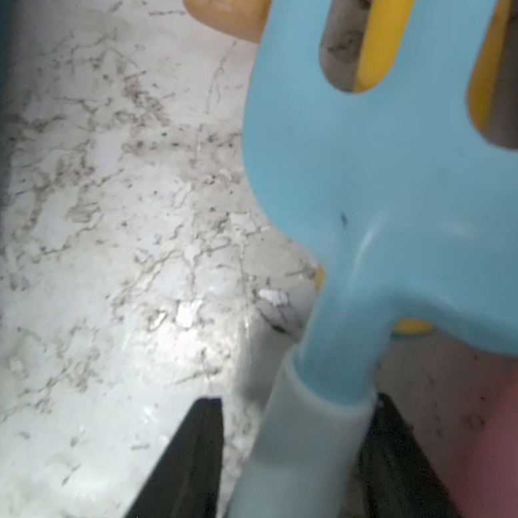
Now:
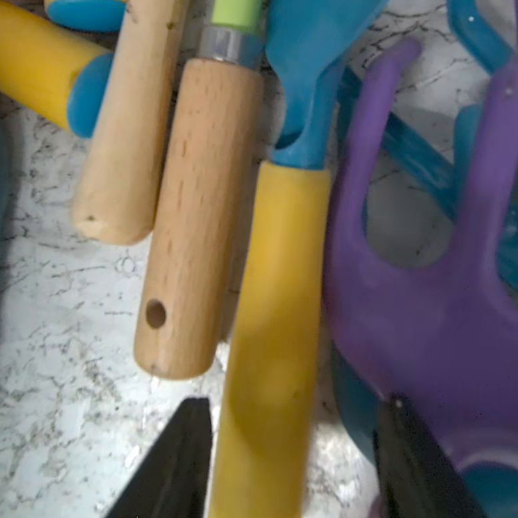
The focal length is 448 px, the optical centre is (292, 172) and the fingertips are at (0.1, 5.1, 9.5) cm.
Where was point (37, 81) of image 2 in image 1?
out of view
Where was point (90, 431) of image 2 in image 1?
[129, 165]
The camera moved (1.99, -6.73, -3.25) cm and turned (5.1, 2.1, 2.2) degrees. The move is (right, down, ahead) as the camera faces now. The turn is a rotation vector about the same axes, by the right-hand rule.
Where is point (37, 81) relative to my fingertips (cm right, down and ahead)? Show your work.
In image 1: out of view, so can't triangulate
Depth by eye ≈ 12.4 cm
Right of the camera ≈ -7.0 cm
Down from the camera ≈ -2.3 cm
From the fingertips = (right, down, depth) - fingertips = (-7.0, -2.3, 12.4) - (0.1, 5.1, 9.5) = (-7.1, -7.4, 2.9) cm
If I closed now, would that point be between the fingertips? no
